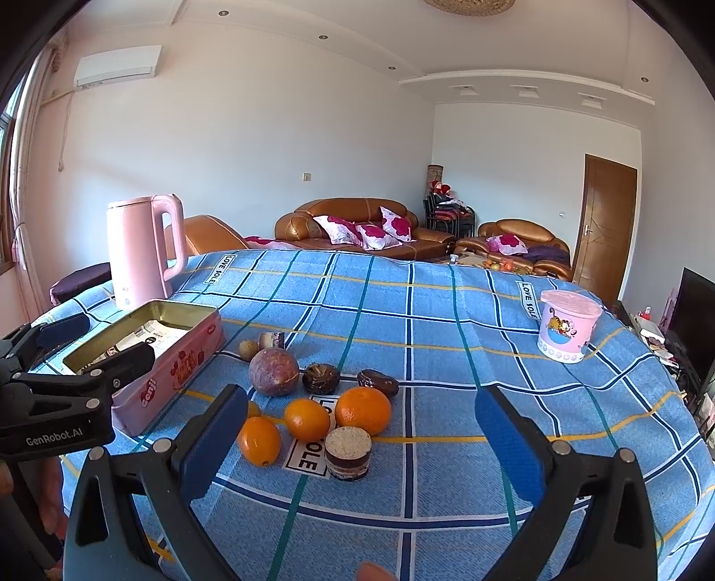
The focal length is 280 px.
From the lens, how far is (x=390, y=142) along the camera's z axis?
11.181 ft

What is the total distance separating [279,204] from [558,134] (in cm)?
406.1

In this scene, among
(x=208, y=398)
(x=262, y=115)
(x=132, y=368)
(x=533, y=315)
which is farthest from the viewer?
(x=262, y=115)

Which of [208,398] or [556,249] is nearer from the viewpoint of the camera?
[208,398]

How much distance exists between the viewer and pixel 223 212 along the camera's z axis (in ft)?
7.213

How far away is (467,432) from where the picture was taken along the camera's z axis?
0.705ft

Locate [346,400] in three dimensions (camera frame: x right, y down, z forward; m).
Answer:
(-0.012, 0.077, 0.219)

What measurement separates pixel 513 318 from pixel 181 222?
63.0 centimetres

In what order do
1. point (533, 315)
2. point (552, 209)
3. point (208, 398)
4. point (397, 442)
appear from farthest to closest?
point (552, 209) → point (533, 315) → point (208, 398) → point (397, 442)

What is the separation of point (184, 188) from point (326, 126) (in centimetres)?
173.4

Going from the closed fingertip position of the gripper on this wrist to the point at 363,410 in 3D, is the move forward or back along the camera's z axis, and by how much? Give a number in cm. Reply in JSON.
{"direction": "forward", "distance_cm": 8.1}

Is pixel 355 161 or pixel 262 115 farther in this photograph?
pixel 355 161

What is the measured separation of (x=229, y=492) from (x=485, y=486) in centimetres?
19.1

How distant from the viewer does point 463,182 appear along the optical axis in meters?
3.959

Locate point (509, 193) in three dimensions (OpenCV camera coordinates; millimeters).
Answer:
(2276, -1741, 3492)

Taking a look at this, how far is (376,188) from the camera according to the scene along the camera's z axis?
3508 millimetres

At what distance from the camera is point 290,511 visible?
0.146 m

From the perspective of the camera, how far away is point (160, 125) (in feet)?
4.693

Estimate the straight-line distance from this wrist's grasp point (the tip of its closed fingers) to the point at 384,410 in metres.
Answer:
0.098

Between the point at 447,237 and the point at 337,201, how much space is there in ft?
5.056

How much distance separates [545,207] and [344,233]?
3.087m

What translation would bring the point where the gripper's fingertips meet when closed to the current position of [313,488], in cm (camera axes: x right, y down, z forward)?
(-3.5, 9.4, 3.5)

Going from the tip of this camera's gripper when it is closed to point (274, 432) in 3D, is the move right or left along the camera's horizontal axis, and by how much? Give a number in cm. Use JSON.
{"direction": "left", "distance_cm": 6.7}

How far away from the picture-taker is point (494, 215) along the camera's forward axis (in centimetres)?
375.8

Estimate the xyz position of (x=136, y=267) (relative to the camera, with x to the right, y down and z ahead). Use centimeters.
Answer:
(-42.7, -7.5, 38.9)

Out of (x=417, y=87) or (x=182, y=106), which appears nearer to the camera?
(x=182, y=106)

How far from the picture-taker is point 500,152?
3375mm
